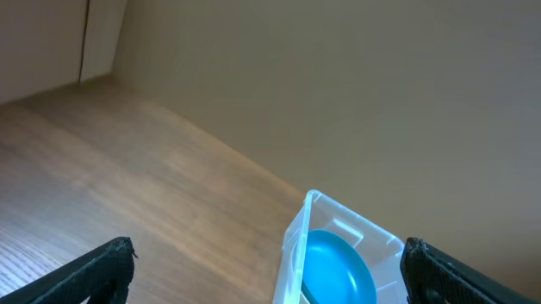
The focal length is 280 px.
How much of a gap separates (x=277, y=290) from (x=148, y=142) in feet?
1.519

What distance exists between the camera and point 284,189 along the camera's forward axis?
81.8 cm

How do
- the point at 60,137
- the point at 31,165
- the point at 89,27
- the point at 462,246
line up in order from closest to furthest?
the point at 31,165 < the point at 60,137 < the point at 89,27 < the point at 462,246

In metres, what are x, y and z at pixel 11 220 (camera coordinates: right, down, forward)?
(-0.407, 0.107, 0.435)

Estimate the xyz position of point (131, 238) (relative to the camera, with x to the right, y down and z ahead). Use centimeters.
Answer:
(-25.1, 15.7, 50.2)

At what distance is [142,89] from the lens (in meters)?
0.827

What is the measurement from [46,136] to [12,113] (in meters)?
0.088

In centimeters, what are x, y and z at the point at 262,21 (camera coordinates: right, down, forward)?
(-1.9, -30.2, 64.7)

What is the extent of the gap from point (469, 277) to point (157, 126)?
0.788m

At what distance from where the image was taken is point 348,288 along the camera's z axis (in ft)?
2.002

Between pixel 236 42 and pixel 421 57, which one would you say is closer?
pixel 421 57

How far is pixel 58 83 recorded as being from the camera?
0.685 m

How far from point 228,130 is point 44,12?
18.83 inches

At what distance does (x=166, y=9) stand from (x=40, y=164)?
0.452m

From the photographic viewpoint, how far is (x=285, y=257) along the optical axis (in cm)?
60.7

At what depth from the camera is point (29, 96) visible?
0.630 metres

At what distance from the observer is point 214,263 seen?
54.3cm

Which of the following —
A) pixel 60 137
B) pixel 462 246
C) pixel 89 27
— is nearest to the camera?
pixel 60 137

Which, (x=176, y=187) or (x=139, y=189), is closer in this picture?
(x=139, y=189)

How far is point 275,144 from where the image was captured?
80.0 centimetres

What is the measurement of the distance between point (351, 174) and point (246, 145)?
31.0 cm

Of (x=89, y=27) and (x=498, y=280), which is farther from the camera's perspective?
(x=498, y=280)

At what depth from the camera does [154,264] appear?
1.598 ft
